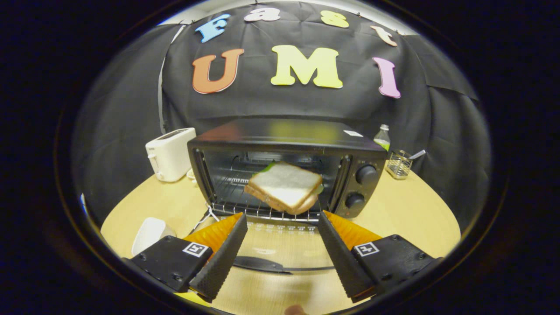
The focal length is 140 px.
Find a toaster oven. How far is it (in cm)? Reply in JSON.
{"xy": [320, 145], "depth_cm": 17.9}
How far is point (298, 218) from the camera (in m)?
0.231
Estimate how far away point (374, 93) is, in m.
0.506
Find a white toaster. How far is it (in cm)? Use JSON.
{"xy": [166, 148], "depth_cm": 31.6}
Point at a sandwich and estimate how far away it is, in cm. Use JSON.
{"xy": [286, 186], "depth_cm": 23.2}
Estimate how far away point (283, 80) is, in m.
0.529
